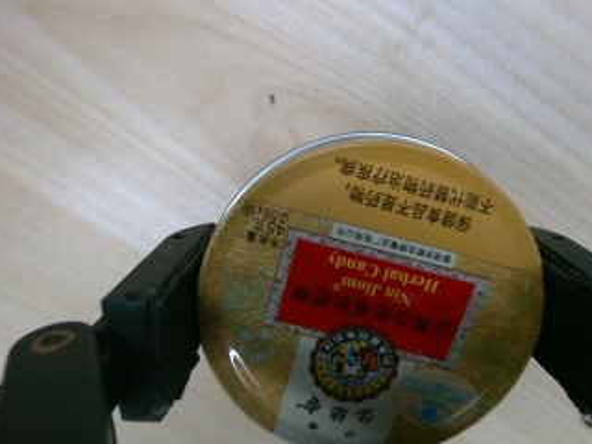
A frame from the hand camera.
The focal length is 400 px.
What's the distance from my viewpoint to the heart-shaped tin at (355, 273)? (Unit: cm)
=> No heart-shaped tin in view, so I can't say.
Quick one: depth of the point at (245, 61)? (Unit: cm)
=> The depth of the point at (245, 61) is 13.1 centimetres.
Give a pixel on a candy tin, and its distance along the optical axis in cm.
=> (370, 296), 6.8 centimetres
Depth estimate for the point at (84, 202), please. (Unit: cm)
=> The point at (84, 202) is at a depth of 14.4 centimetres.
